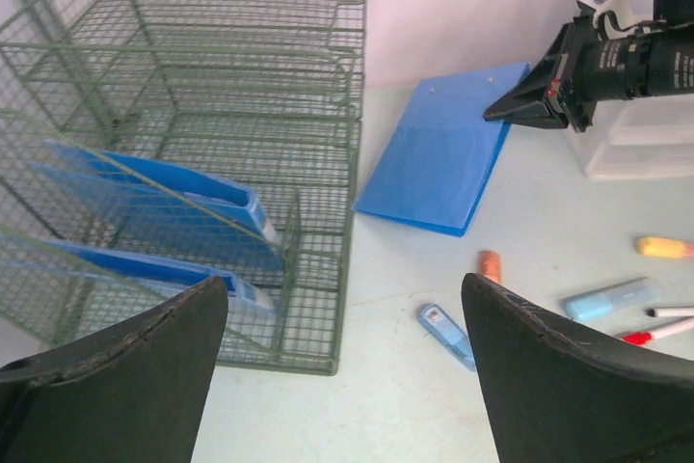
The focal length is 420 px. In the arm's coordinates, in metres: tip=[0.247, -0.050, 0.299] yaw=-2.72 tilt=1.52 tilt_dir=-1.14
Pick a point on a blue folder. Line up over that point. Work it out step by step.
Blue folder: pixel (426, 183)
Spot straight below the gripper: (352, 440)
Gap right in the image ≈ 0.090 m
Gap up in the image ≈ 0.259 m
Image right, in the arm's axes = (cos(yaw), sin(yaw)) = (cos(-2.72), sin(-2.72)) = (-0.912, -0.409)
Image up, in the arm's axes = (-sin(yaw), cos(yaw)) = (0.409, -0.912)
Move = gap right · image right + gap up · image up = 0.090 · (-0.912, -0.409) + 0.259 · (0.409, -0.912) = (0.024, -0.273) m
Target = tip + move = (0.247, -0.050) + (0.024, -0.273) = (0.271, -0.323) m
Length of the move = √(0.024² + (-0.273)²) = 0.274 m
Lined up already (within 0.02 m)? 0.274 ≥ 0.02, so no
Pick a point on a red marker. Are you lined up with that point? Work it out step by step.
Red marker: pixel (656, 335)
Spot straight below the gripper: (352, 440)
Gap right in the image ≈ 0.321 m
Gap up in the image ≈ 0.096 m
Image right, in the arm's axes = (cos(yaw), sin(yaw)) = (cos(-2.72), sin(-2.72)) = (-0.912, -0.409)
Image up, in the arm's axes = (-sin(yaw), cos(yaw)) = (0.409, -0.912)
Move = gap right · image right + gap up · image up = 0.321 · (-0.912, -0.409) + 0.096 · (0.409, -0.912) = (-0.253, -0.219) m
Target = tip + move = (0.247, -0.050) + (-0.253, -0.219) = (-0.006, -0.269) m
Length of the move = √((-0.253)² + (-0.219)²) = 0.335 m
Lined up (within 0.02 m)? 0.335 ≥ 0.02, so no
